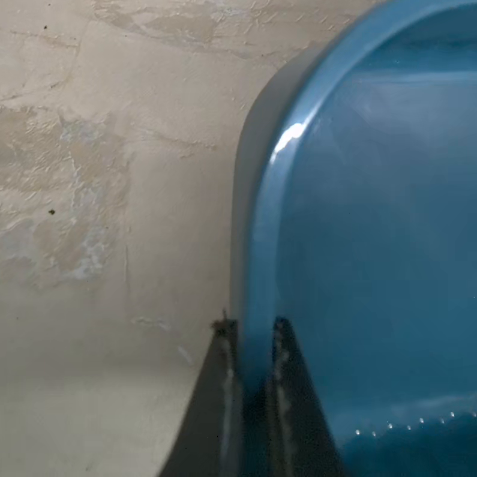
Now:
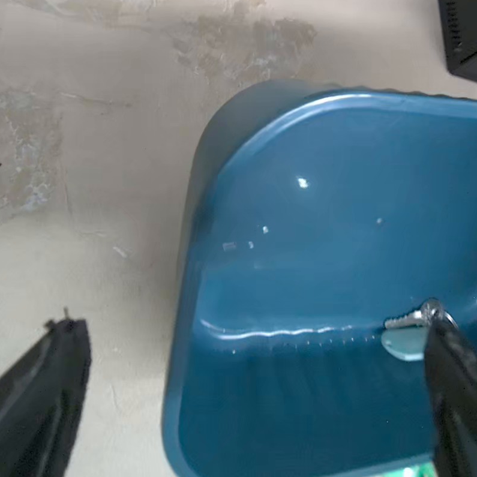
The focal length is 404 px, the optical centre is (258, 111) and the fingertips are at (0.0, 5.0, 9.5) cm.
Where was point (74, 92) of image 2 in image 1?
[152, 127]
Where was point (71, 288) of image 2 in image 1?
[116, 402]
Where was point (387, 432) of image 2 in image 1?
out of view
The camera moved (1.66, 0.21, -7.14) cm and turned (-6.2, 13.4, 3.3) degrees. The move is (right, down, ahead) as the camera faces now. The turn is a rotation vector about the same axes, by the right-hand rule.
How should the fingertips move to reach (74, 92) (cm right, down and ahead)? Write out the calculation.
Match in image 1: (152, 127)
Lens distortion: small
With the camera's turn undone = (152, 127) rotated by (6.2, -13.4, -3.3) degrees = (42, 92)
Parallax in x = 42 - 74 = -32 px
Pixels from centre = 42 - 258 = -216 px
Depth = (focal length · move right - pixels from centre · move ahead) / parallax = (404 · 1.66 - (-216) · (-7.14)) / (-32) = (670.64 - 1542.24) / (-32) = -871.6 / (-32) = 27.2 cm
Right of the camera = (x - centre x) · depth / focal length = (74 - 258) · 27.2 / 404 = -12.4 cm
Down from the camera = (y - centre y) · depth / focal length = (92 - 111) · 27.2 / 404 = -1.3 cm
From the fingertips = (right, down, depth) - fingertips = (-12.4, -1.3, 27.2) - (0.0, 5.0, 9.5) = (-12.4, -6.3, 17.7) cm
If I closed now, would that point be between the fingertips? no
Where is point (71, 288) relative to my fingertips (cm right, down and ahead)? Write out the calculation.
Match in image 1: (116, 402)
Lens distortion: small
With the camera's turn undone = (116, 402) rotated by (6.2, -13.4, -3.3) degrees = (31, 378)
Parallax in y = 378 - 288 = 90 px
Pixels from centre = 378 - 111 = 267 px
Depth = (focal length · move down - pixels from centre · move ahead) / parallax = (404 · 0.21 - 267 · (-7.14)) / 90 = (84.84 - (-1906.38)) / 90 = 1991.22 / 90 = 22.1 cm
Right of the camera ≈ -10.2 cm
Down from the camera ≈ 9.1 cm
From the fingertips = (right, down, depth) - fingertips = (-10.2, 9.1, 22.1) - (0.0, 5.0, 9.5) = (-10.2, 4.1, 12.6) cm
If I closed now, would that point be between the fingertips? no
